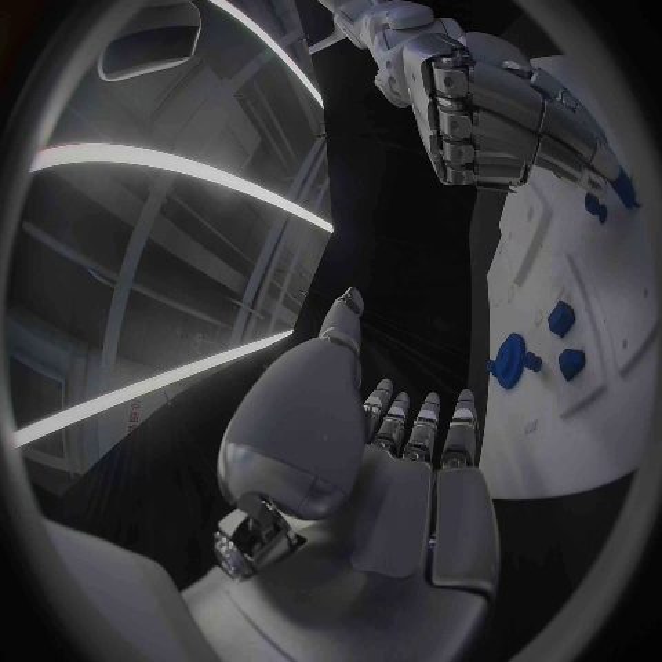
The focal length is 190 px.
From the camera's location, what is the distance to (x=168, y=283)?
1635 mm

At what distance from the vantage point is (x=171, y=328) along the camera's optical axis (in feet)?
5.894

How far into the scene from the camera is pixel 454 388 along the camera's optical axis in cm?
92.3

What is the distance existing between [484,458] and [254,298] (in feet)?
8.064

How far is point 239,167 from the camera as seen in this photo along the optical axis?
1936 millimetres

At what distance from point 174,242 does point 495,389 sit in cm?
246.8

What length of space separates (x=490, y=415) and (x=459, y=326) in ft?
3.575

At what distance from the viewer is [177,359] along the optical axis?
6.296ft

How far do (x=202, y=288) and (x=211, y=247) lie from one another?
1.366 ft

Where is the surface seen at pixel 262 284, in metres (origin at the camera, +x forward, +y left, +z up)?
(2.256, 0.897, 0.473)

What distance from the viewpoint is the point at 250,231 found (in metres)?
2.237

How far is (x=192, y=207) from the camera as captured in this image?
5.321 feet

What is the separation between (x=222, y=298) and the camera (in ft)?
7.074

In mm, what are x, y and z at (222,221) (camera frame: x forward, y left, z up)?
(1938, 1365, 1085)

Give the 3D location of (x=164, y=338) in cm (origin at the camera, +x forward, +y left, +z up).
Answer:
(174.6, 204.6, -6.6)

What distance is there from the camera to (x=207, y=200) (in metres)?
1.732
